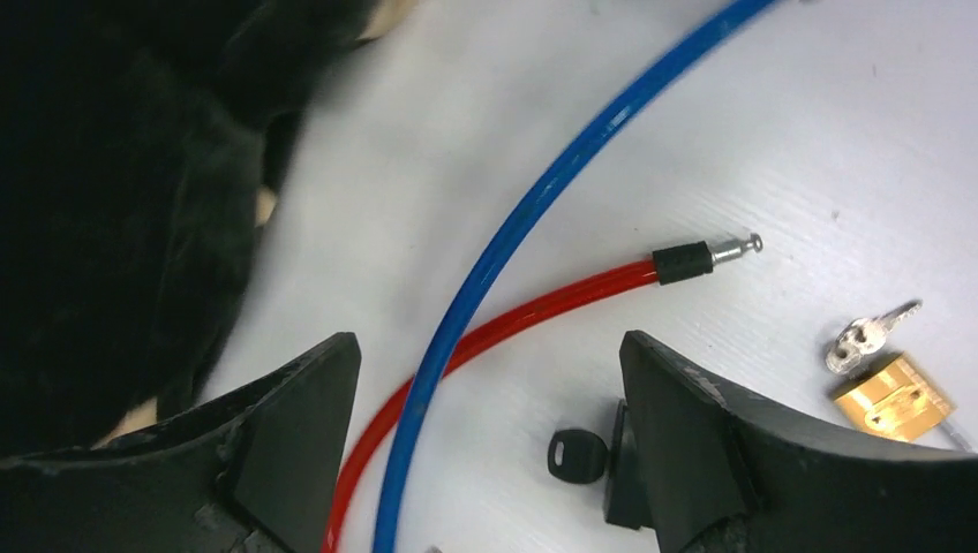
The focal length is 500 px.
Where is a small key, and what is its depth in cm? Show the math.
Pixel: (860, 340)
Opposite edges: (828, 365), (908, 301)
Apparent size = sqrt((908 - 828)**2 + (365 - 301)**2) = 102 px
Actual size ~ 4.7 cm
Depth = focal length * actual size / apparent size = 500 * 4.7 / 102 = 23.0 cm
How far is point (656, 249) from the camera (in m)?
0.251
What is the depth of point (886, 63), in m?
0.231
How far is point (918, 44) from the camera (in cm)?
22.8
